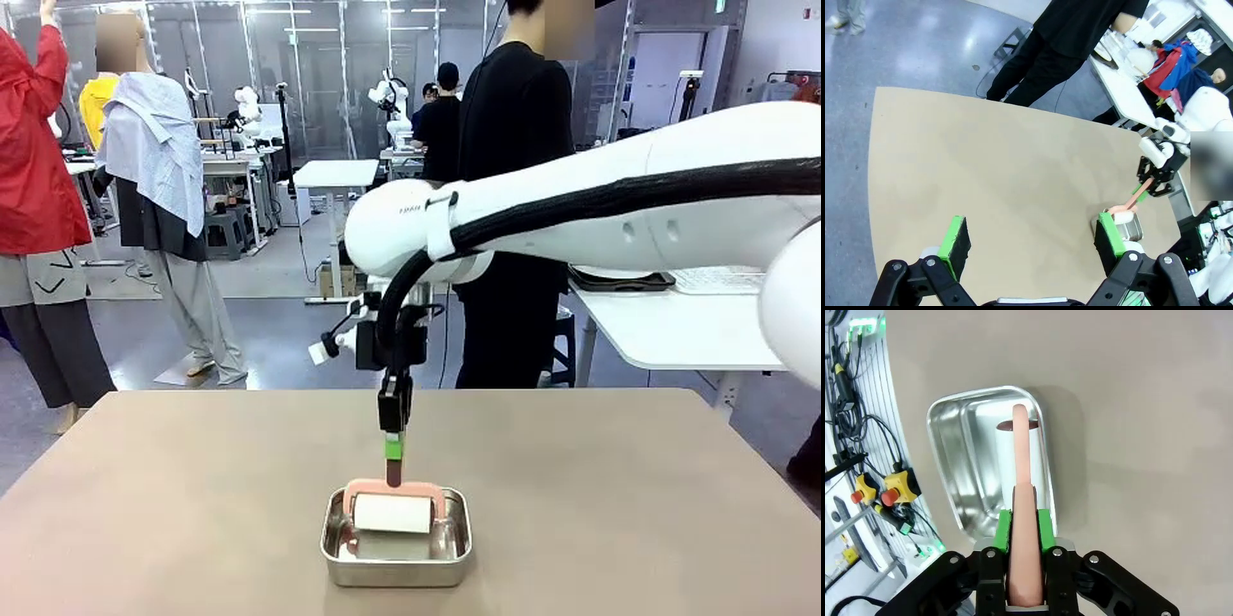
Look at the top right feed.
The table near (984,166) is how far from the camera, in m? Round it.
0.50 metres
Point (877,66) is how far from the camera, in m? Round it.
1.32 metres
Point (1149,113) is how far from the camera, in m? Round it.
1.54 metres
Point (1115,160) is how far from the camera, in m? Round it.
0.84 metres
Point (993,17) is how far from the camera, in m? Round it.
2.63 metres
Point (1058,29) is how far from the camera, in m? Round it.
0.98 metres
